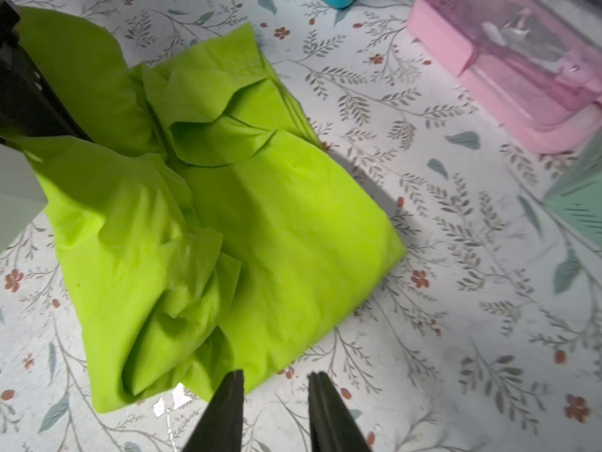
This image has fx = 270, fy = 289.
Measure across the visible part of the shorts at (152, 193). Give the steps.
Physical size ≈ 21.3 cm
Opposite edges: (53, 231), (314, 132)
Size in the image = √((314 - 53)² + (231 - 132)²) = 279 px
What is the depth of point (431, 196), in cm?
24.2
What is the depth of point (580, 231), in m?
0.222
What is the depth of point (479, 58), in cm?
26.8
